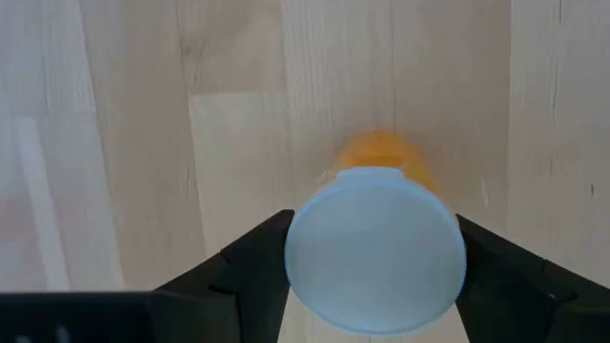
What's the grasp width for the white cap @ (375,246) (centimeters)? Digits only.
4.3
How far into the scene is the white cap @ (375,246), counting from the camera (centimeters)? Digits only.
8.6
